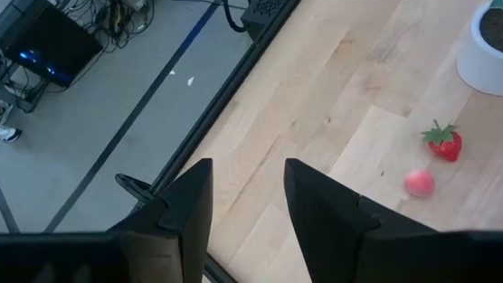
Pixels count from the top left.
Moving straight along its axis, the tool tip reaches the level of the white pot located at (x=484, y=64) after 24 centimetres.
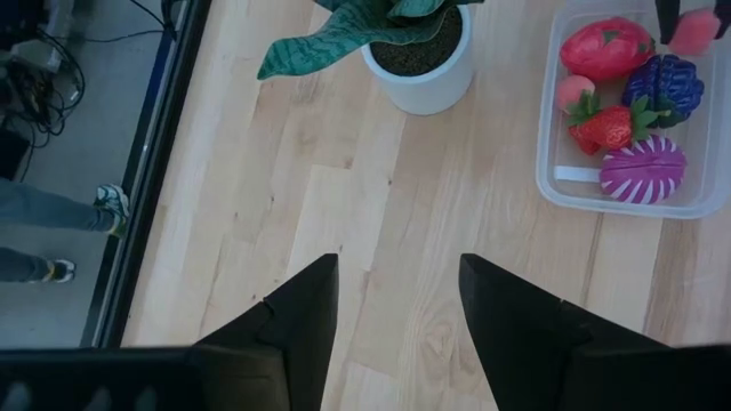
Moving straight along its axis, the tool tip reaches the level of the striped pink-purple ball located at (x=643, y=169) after 17 centimetres.
